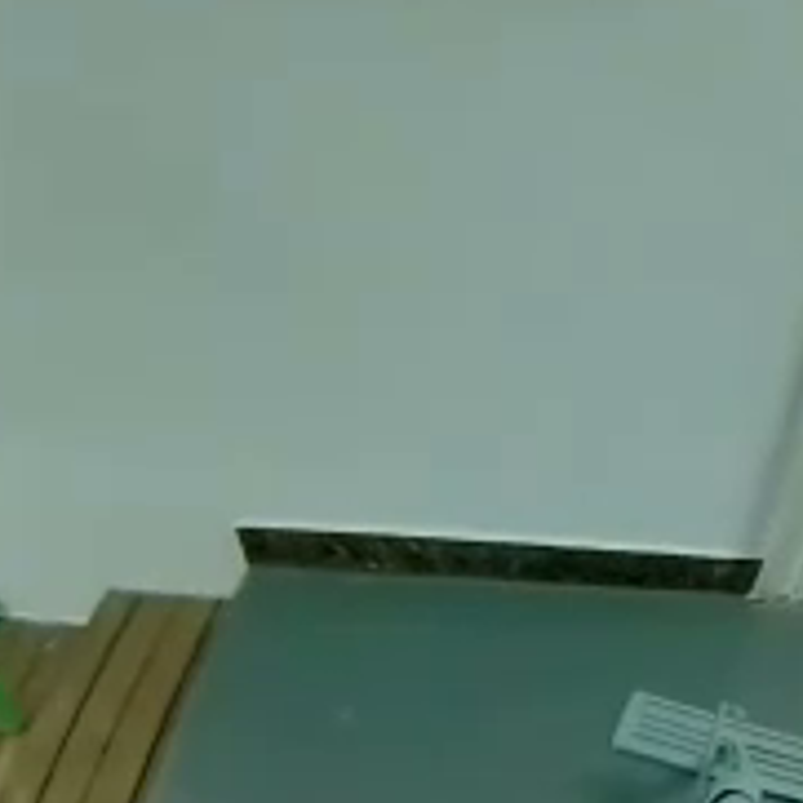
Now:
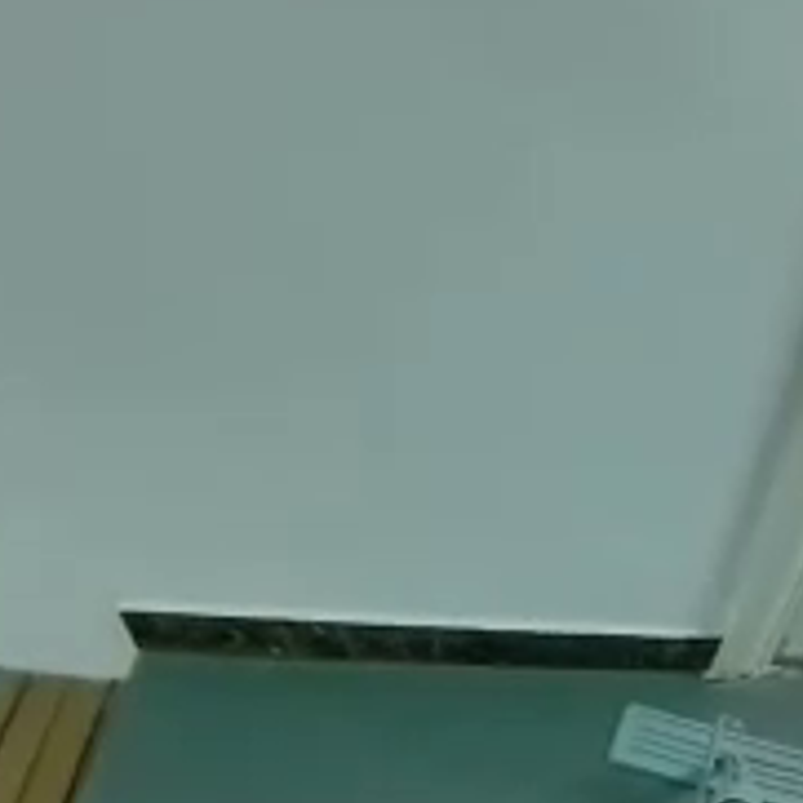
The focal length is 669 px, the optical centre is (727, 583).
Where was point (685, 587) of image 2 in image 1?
[731, 511]
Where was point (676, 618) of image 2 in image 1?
[723, 540]
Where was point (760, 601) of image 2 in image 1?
[796, 526]
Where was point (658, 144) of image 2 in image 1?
[708, 129]
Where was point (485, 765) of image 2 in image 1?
[556, 660]
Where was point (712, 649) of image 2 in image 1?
[754, 571]
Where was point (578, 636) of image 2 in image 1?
[638, 555]
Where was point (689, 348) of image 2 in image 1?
[734, 293]
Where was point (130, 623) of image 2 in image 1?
[244, 538]
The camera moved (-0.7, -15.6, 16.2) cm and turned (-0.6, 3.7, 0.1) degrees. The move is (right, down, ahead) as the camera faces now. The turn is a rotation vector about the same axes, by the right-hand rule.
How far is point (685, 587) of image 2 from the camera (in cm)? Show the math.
Match in image 1: (731, 511)
Lens distortion: small
Without the rotation = (731, 511) rotated by (0.6, -3.7, -0.1) degrees = (688, 504)
Disparity in y = 504 - 587 = -83 px
Pixels from centre = 504 - 583 = -79 px
Depth = (focal length · move down - pixels from centre · move ahead) / disparity = (669 · (-15.6) - (-79) · 16.2) / (-83) = (-10436.4 - (-1279.8)) / (-83) = -9156.6 / (-83) = 110.3 cm
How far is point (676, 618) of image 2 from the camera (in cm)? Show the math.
Match in image 1: (723, 540)
Lens distortion: small
Without the rotation = (723, 540) rotated by (0.6, -3.7, -0.1) degrees = (680, 533)
Disparity in y = 533 - 618 = -85 px
Pixels from centre = 533 - 583 = -50 px
Depth = (focal length · move down - pixels from centre · move ahead) / disparity = (669 · (-15.6) - (-50) · 16.2) / (-85) = (-10436.4 - (-810)) / (-85) = -9626.4 / (-85) = 113.3 cm
